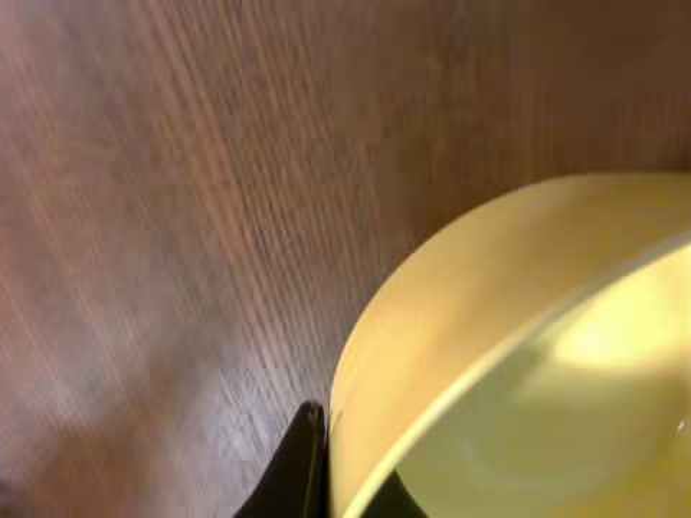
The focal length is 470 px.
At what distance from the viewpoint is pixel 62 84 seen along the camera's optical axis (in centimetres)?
10.9

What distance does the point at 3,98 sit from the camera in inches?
4.35

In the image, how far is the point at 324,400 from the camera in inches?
6.00

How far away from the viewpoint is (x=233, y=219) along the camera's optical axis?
124 millimetres

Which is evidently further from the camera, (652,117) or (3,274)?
(3,274)

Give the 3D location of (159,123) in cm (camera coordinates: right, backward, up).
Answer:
(-4.6, -11.3, 3.3)

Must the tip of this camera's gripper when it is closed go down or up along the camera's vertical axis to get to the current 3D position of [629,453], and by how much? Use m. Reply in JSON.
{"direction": "down", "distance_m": 0.020}

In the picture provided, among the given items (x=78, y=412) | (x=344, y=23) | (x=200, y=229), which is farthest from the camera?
(x=78, y=412)

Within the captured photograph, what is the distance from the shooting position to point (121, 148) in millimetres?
116

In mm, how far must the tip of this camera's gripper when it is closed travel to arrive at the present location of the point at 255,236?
55

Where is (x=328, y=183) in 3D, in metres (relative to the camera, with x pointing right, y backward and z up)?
(-0.004, -0.120, 0.019)

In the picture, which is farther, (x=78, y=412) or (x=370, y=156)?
(x=78, y=412)

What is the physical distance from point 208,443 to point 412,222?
107mm

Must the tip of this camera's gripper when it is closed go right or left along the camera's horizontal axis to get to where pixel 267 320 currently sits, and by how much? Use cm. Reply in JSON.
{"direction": "left", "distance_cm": 2.0}

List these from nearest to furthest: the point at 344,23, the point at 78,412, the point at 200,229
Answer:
1. the point at 344,23
2. the point at 200,229
3. the point at 78,412

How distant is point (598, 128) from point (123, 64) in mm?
113

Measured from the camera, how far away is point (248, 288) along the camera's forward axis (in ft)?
0.44

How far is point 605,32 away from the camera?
10.3cm

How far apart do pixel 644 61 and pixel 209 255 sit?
116 mm

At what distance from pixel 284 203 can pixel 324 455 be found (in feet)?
0.21

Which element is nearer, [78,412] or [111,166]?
[111,166]

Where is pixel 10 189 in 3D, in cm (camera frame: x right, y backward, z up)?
(-8.9, -12.1, 1.9)

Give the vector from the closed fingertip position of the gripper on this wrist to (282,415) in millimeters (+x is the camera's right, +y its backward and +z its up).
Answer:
(-18, -61, -18)

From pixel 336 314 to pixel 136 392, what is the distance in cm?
7.3

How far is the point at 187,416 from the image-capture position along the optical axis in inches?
6.18

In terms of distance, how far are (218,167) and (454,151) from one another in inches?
2.33

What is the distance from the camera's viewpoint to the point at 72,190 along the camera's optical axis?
0.397ft
